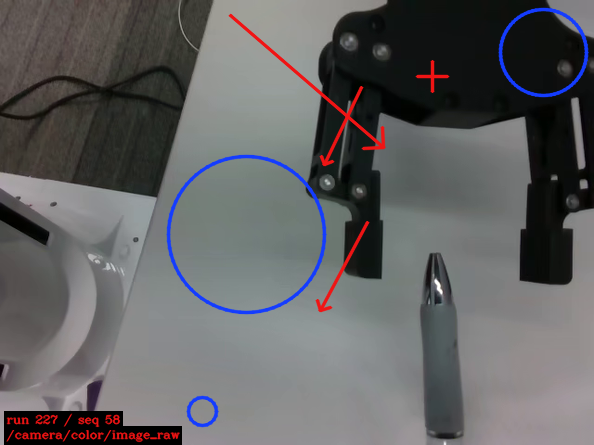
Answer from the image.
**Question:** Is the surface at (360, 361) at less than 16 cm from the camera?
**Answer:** No

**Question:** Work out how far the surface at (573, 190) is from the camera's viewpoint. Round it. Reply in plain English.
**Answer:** Seen from the camera, the surface at (573, 190) lies at a depth of 17 cm.

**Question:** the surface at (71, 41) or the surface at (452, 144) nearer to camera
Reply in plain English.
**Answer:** Of the surface at (71, 41) and the surface at (452, 144), nearest the camera position is the surface at (452, 144).

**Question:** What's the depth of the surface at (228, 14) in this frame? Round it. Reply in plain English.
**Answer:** The scene depth at the surface at (228, 14) is 31 cm.

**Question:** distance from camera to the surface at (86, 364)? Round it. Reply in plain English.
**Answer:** By my estimate, the surface at (86, 364) is 72 cm from the camera.

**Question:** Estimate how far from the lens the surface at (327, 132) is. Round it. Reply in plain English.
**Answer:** The camera's distance to the surface at (327, 132) comes out to 16 cm.

